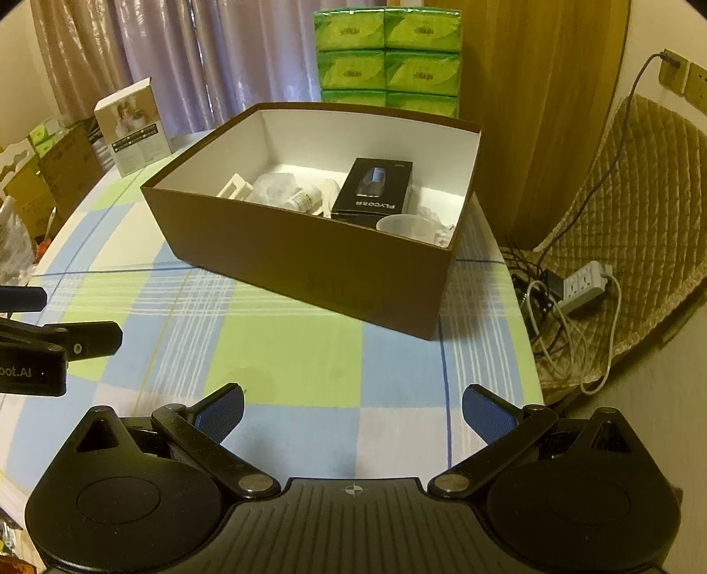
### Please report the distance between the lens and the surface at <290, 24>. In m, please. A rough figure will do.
1.07

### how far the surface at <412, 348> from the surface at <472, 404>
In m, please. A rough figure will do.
0.19

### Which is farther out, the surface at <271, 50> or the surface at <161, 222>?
surface at <271, 50>

